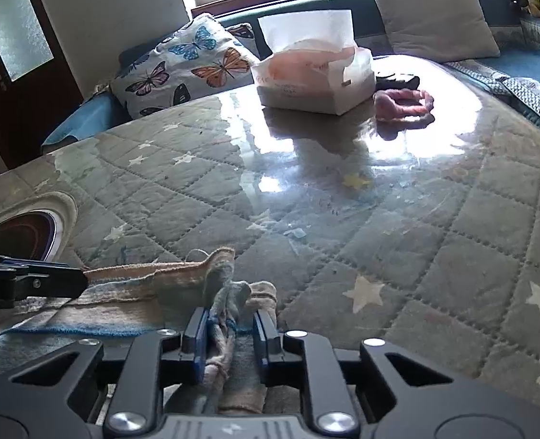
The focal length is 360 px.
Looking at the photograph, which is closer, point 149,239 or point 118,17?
point 149,239

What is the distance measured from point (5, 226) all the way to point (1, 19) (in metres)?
2.56

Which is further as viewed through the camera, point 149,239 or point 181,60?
point 181,60

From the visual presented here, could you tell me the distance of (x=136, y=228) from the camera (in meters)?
0.28

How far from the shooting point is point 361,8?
156.7cm

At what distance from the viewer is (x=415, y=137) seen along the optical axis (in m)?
0.30

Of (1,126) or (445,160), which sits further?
(1,126)

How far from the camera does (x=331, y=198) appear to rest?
254 millimetres

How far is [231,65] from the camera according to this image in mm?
1441

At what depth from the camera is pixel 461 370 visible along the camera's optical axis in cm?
13.4

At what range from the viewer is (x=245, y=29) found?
159.0cm

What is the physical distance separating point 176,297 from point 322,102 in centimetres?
27.4

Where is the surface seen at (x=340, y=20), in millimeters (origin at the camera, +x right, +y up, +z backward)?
(82, 214, -340)

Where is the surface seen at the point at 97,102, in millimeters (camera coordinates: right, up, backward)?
(-799, 562, -1478)

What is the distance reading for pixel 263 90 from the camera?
415 mm

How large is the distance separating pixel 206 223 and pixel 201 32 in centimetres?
152.9

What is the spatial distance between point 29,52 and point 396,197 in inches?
108.57
